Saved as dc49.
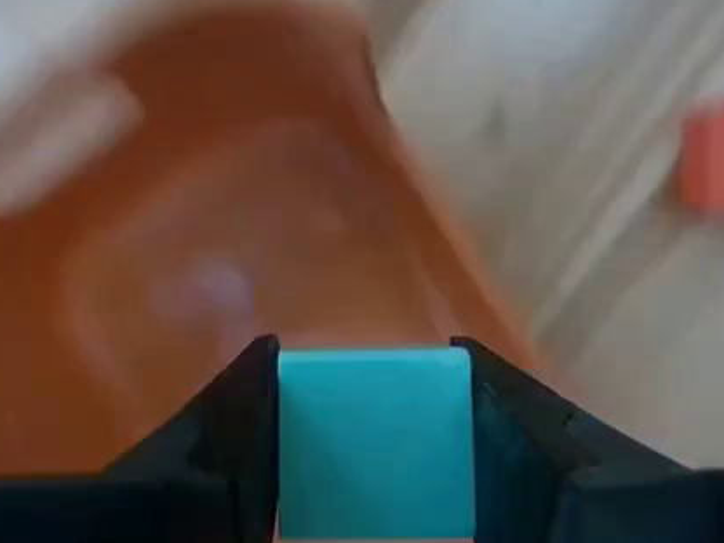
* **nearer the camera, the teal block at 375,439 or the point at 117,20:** teal block at 375,439
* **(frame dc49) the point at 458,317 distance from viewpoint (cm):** 19
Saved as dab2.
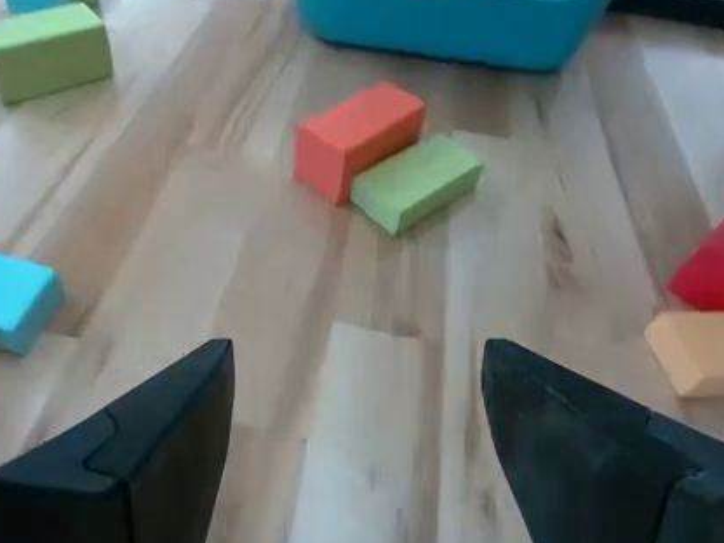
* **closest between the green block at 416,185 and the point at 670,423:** point at 670,423
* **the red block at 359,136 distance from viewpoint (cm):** 25
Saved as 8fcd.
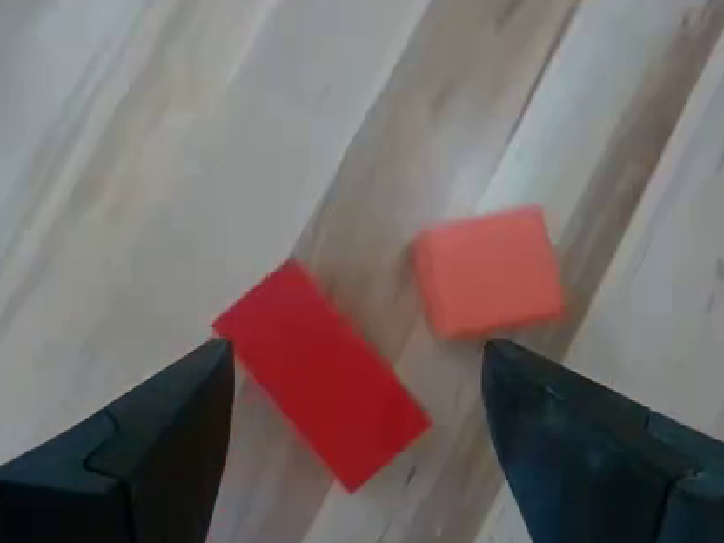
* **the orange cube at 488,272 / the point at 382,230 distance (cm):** 4
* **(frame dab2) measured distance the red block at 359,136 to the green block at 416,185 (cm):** 3
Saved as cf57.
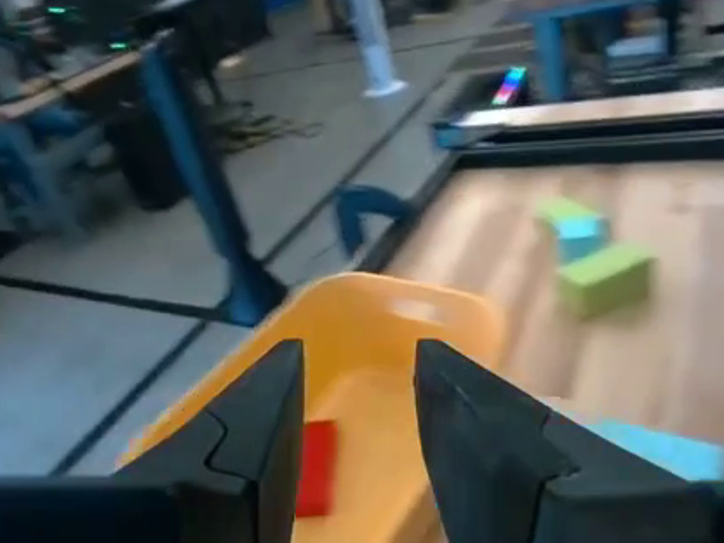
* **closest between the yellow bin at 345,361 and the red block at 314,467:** red block
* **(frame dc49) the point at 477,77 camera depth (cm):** 17
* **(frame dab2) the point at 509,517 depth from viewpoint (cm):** 18
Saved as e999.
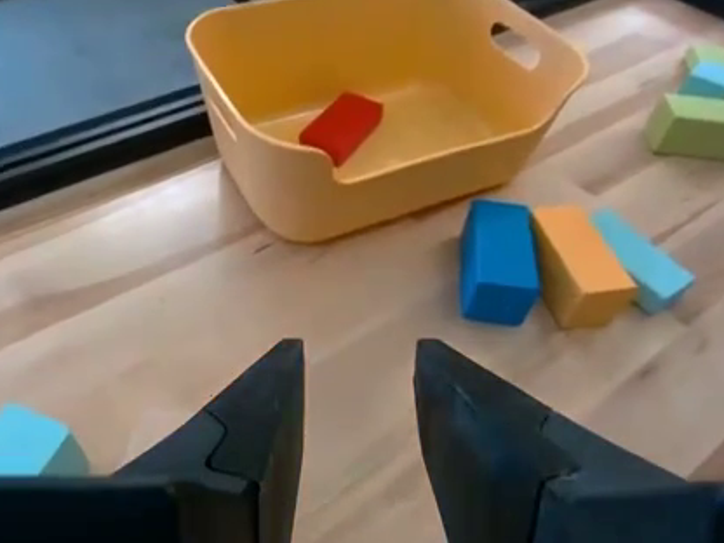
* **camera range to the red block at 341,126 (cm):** 37
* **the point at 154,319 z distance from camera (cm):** 27
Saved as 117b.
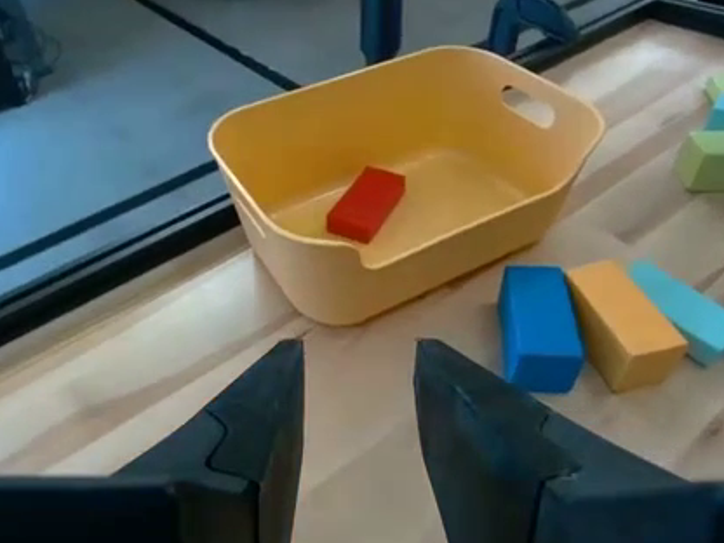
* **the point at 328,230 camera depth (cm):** 37
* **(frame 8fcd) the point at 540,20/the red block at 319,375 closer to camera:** red block at 319,375
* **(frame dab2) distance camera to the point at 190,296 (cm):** 22
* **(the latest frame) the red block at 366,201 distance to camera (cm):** 38
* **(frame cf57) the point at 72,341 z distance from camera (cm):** 234
